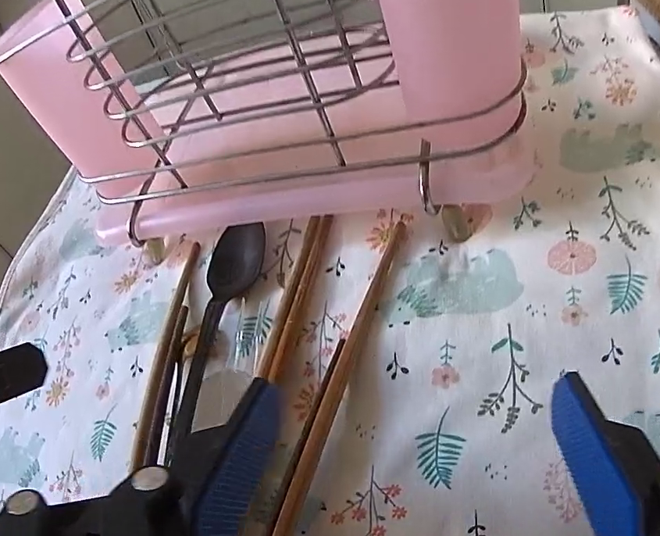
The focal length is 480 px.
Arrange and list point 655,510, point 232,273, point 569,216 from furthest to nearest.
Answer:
point 232,273 > point 569,216 > point 655,510

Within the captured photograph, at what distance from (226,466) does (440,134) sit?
0.17 meters

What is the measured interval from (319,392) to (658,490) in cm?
14.8

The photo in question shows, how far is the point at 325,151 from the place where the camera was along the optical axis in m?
0.24

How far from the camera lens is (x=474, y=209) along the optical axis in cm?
23.7

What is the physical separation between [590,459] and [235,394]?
15.8 cm

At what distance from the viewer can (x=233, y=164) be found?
0.846ft

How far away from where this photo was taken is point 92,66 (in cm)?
21.9

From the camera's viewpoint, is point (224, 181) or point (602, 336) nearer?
point (602, 336)

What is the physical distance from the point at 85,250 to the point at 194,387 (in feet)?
0.59

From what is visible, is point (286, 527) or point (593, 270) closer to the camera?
point (286, 527)

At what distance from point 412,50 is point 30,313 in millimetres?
314

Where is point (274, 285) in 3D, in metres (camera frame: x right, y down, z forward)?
(-0.029, 0.009, 0.247)

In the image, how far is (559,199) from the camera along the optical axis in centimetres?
21.9

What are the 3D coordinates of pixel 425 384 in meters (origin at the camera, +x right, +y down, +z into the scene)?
(0.038, 0.048, 0.191)

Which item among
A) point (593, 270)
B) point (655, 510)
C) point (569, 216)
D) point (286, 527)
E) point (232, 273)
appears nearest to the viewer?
point (655, 510)

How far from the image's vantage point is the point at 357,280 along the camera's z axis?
232 mm

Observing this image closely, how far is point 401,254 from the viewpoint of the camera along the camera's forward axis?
23.4 centimetres

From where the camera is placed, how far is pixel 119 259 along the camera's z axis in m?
0.31

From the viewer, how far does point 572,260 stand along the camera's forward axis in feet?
0.65

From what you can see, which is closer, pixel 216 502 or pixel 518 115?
pixel 216 502

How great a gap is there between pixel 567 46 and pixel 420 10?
0.20 meters

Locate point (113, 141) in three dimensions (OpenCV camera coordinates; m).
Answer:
(-0.127, -0.070, 0.251)
